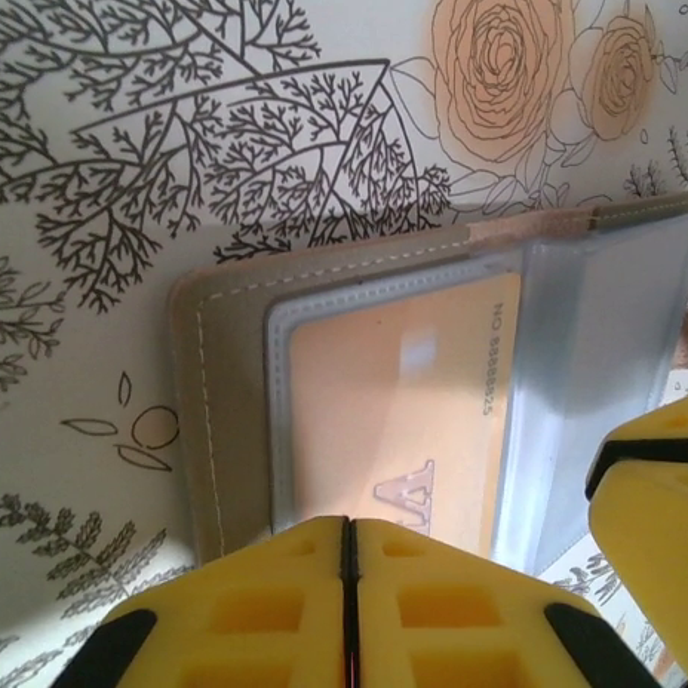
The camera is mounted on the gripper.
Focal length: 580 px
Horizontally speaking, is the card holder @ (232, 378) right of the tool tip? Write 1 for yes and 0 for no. 0
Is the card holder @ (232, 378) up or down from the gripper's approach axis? up
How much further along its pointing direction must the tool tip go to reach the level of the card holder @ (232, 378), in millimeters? 6
